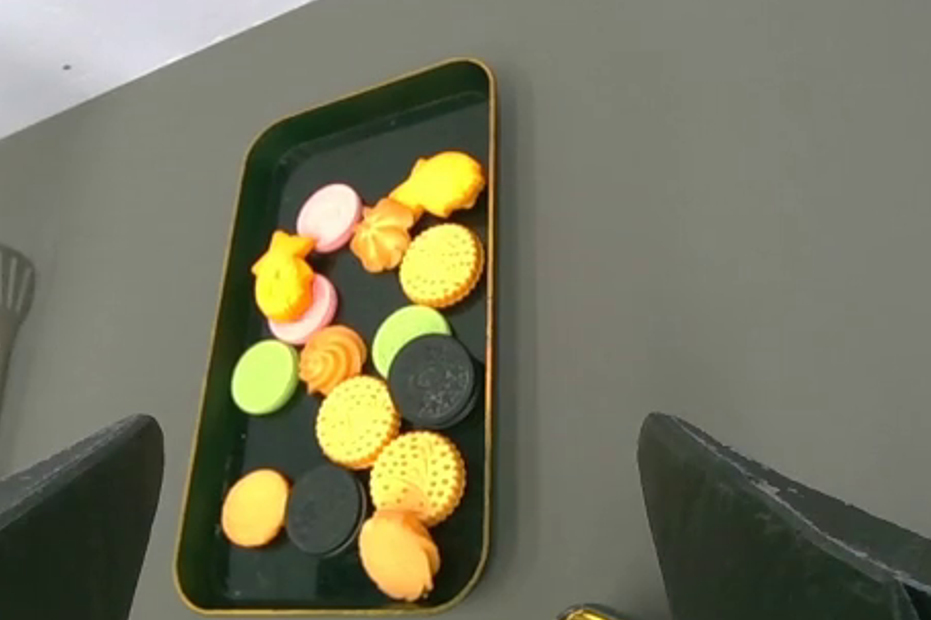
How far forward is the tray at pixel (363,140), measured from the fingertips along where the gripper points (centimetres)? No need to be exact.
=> ~34 cm
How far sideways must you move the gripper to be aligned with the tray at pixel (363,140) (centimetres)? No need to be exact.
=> 3 cm left
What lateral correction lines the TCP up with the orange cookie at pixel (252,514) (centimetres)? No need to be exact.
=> 8 cm left
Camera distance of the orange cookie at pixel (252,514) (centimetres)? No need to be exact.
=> ~42 cm
